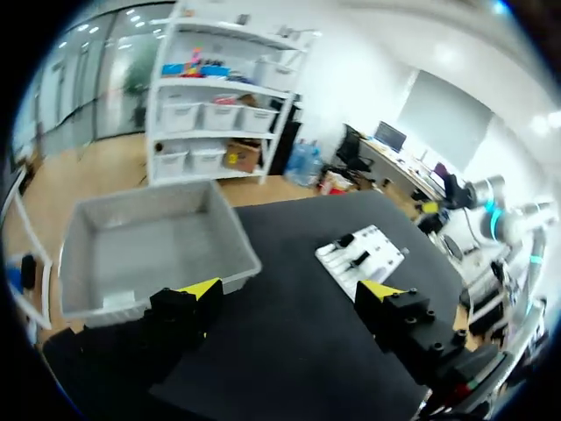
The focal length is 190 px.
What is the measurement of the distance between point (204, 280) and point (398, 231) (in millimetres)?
694

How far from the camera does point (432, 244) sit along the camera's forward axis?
2.268ft

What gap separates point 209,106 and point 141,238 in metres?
1.192

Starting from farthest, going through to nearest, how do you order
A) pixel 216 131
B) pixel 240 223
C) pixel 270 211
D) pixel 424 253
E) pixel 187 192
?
1. pixel 216 131
2. pixel 424 253
3. pixel 270 211
4. pixel 240 223
5. pixel 187 192

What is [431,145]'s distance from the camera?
6.742 ft

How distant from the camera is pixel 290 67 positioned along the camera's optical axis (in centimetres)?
114.0

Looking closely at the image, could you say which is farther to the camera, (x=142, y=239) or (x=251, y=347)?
(x=142, y=239)

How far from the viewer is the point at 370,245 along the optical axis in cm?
50.7

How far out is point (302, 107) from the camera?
6.739ft

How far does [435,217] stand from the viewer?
6.466 ft

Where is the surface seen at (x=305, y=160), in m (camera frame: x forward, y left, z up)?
(2.122, -0.194, 0.640)

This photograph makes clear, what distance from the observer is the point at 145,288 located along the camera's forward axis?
0.741ft

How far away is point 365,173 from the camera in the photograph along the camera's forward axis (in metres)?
2.847

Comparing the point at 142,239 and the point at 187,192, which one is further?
the point at 187,192

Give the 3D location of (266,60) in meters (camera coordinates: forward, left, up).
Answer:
(1.070, 0.174, 1.210)

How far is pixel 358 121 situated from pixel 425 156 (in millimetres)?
1222

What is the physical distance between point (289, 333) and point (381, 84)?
335.6 centimetres

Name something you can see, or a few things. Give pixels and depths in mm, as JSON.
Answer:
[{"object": "box", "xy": [149, 246], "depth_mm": 287}]
